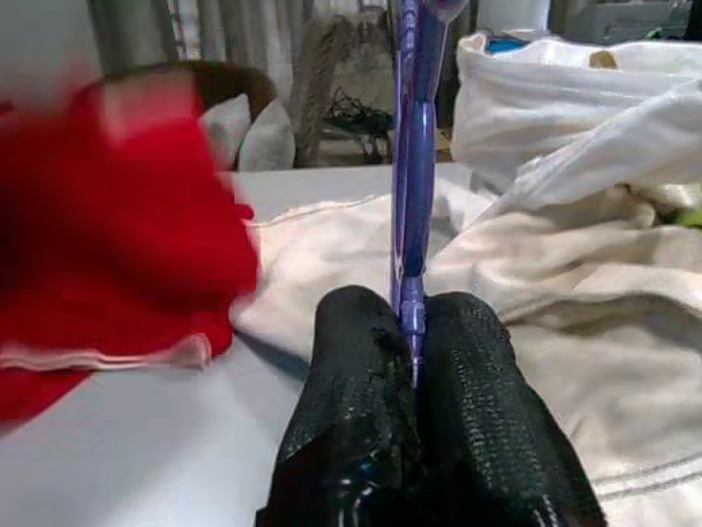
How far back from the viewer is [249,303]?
37.4 centimetres

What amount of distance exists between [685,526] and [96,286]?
1.068ft

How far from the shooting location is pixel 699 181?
9.18 inches

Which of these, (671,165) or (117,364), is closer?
(671,165)

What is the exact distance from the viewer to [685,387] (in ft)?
0.64

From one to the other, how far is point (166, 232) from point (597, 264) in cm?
24.5

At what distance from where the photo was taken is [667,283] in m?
0.22

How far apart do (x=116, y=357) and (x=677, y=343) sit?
311mm

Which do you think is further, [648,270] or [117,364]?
[117,364]

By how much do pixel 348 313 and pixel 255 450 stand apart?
0.734ft

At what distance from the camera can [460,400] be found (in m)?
0.07

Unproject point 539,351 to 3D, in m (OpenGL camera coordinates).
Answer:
(0.075, -0.035, -0.213)

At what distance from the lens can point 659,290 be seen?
0.21m

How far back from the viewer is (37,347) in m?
0.34

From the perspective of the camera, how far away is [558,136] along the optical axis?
0.30 m

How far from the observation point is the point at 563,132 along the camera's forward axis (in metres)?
0.30

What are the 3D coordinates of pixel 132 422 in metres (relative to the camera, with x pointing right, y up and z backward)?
(-0.121, -0.088, -0.306)

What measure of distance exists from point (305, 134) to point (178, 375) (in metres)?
1.10

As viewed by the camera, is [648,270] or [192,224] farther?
[192,224]

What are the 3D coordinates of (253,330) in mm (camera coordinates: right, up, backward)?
(-62, -44, -356)

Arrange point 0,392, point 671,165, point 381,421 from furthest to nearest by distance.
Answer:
point 0,392
point 671,165
point 381,421

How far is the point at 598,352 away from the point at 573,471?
0.17 meters

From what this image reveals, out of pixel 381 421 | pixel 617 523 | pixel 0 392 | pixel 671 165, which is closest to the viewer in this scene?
pixel 381 421
